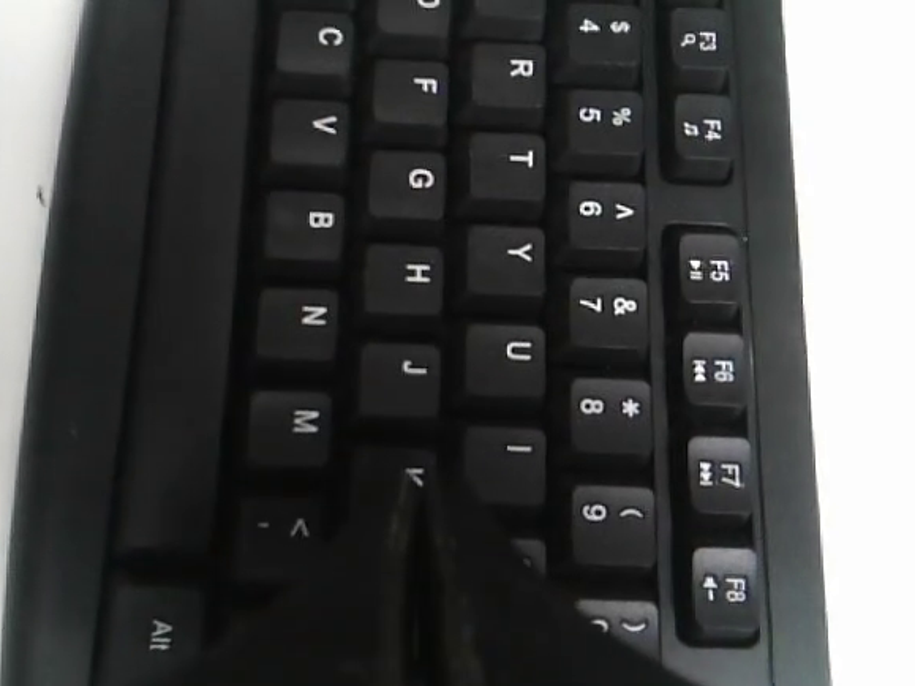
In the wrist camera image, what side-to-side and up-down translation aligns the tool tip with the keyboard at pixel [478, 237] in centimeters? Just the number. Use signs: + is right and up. 1.2, 4.1
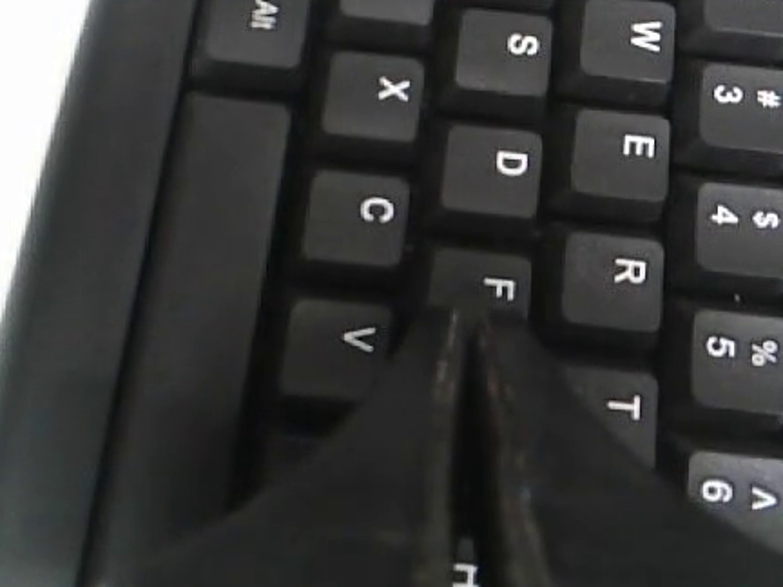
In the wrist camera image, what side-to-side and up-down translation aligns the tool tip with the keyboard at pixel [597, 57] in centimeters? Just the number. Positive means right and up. 2.1, 4.1
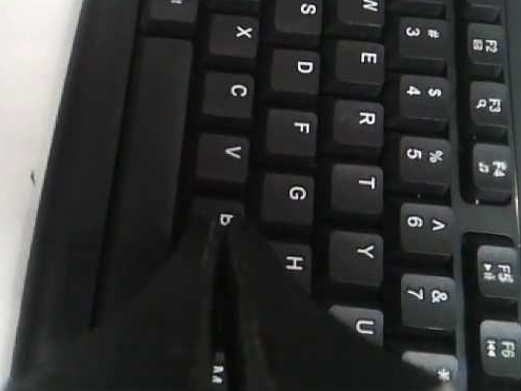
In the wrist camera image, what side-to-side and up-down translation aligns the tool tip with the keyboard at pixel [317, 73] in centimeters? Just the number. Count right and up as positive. 3.0, 3.7
